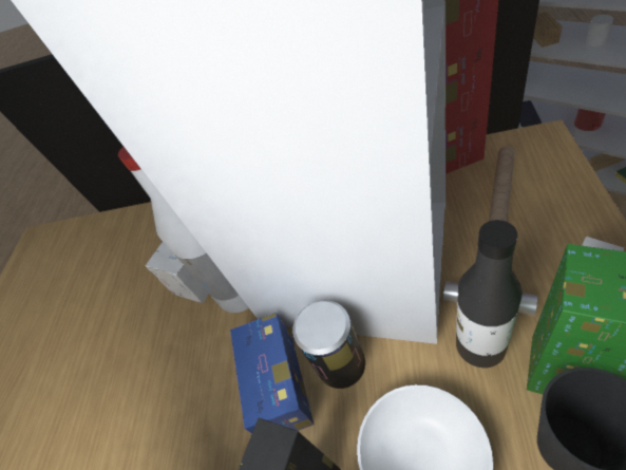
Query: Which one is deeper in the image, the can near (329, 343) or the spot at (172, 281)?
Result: The spot at (172, 281).
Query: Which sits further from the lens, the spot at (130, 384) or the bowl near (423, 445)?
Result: The spot at (130, 384).
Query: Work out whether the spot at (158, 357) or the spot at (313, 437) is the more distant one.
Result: The spot at (158, 357).
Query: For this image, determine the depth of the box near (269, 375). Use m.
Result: 0.491 m.
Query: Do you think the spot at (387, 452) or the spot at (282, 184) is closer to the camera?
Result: The spot at (282, 184).
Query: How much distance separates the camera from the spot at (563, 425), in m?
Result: 0.444 m.
